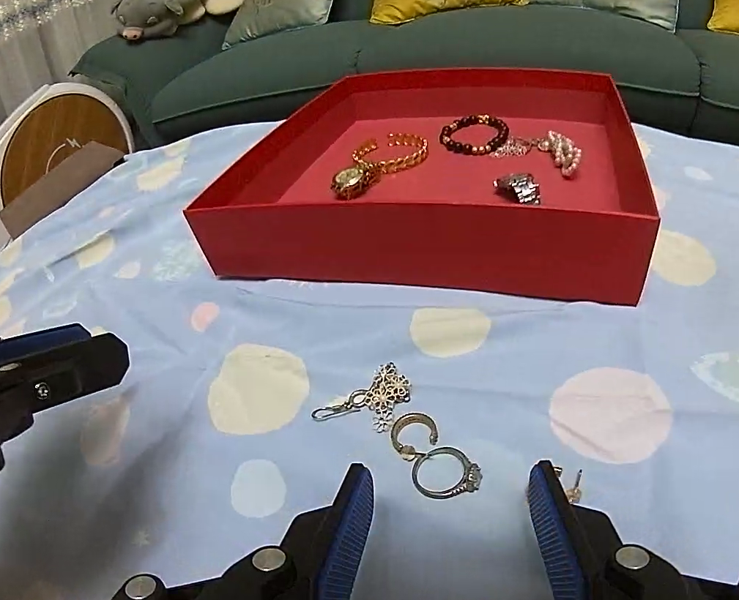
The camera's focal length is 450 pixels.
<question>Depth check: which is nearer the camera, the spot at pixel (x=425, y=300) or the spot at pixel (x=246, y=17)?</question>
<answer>The spot at pixel (x=425, y=300).</answer>
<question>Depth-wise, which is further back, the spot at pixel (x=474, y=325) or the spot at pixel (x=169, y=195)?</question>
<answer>That would be the spot at pixel (x=169, y=195).</answer>
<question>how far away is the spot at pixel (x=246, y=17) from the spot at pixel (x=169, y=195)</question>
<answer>Roughly 1221mm in a straight line.</answer>
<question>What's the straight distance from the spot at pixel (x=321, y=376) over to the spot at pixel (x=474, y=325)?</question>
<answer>Roughly 70mm.</answer>
